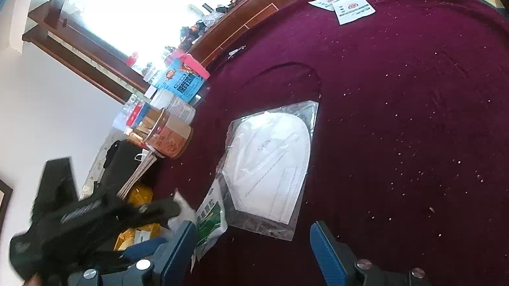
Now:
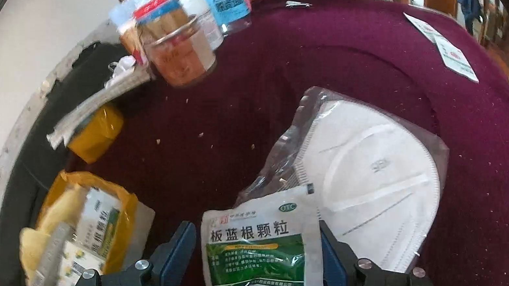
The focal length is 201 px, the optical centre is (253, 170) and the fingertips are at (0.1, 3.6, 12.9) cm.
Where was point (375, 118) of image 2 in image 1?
[264, 117]
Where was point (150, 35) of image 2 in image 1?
[143, 133]
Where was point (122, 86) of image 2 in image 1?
[141, 170]
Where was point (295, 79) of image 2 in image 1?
[228, 119]
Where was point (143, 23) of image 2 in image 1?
[135, 128]
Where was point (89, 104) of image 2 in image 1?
[125, 188]
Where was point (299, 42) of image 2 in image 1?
[234, 88]
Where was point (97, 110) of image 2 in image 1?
[131, 191]
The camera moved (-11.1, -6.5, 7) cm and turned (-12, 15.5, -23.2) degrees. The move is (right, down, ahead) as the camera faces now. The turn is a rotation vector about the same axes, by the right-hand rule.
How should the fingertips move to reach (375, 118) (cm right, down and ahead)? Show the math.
Match in image 1: (264, 117)
Lens distortion: too large to triangulate
Depth ~ 13.8 cm
Right of the camera ~ 9.9 cm
Down from the camera ~ -4.3 cm
Offset = (right, down, depth) - fingertips = (9.9, -4.3, 13.8) - (0.1, 3.6, 12.9) = (9.8, -7.9, 0.9) cm
If I closed now, would that point be between the fingertips? no
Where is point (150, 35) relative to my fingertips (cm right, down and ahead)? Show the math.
Match in image 1: (143, 133)
Lens distortion: too large to triangulate
Depth ~ 17.7 cm
Right of the camera ~ -12.4 cm
Down from the camera ~ -16.2 cm
Offset = (right, down, depth) - fingertips = (-12.4, -16.2, 17.7) - (0.1, 3.6, 12.9) = (-12.5, -19.8, 4.8) cm
If I closed now, would that point be between the fingertips? no
